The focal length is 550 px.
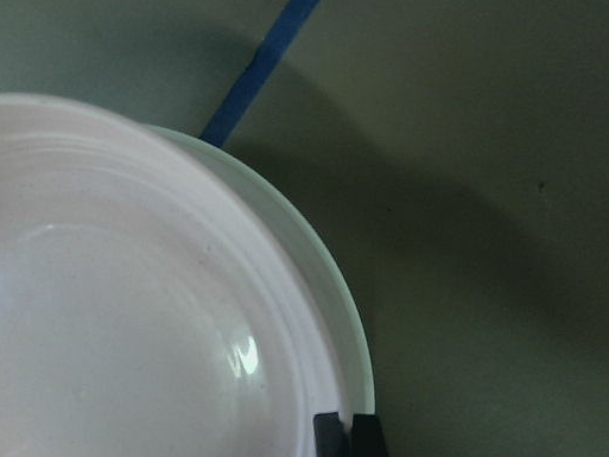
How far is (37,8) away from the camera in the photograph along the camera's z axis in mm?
239

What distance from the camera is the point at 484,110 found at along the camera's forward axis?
0.196 meters

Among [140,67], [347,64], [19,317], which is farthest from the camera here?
[140,67]

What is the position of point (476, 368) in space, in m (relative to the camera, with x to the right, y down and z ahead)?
(0.064, 0.052, 0.202)

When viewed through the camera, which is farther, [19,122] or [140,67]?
[140,67]

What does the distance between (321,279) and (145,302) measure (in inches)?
2.26

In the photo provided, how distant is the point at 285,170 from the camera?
216 millimetres

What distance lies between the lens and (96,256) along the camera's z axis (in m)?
0.177

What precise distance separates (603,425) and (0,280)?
215 millimetres

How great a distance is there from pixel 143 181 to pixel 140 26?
0.097 meters

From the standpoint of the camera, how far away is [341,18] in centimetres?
20.7

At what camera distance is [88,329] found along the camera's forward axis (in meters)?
0.181

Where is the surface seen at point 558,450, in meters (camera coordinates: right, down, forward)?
(0.092, 0.081, 0.197)

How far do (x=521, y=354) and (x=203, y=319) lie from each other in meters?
0.115

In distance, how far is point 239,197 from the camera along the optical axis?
0.513 ft

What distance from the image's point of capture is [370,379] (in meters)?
0.192

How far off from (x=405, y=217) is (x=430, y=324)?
0.041 meters

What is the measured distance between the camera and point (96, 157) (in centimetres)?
16.0

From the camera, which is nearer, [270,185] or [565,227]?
[565,227]

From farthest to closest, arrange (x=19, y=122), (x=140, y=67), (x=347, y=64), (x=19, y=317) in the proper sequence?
(x=140, y=67), (x=347, y=64), (x=19, y=317), (x=19, y=122)

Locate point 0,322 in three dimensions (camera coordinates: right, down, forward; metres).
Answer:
(-0.104, 0.032, 0.187)

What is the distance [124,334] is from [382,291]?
9.4 centimetres

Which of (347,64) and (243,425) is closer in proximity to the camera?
(243,425)
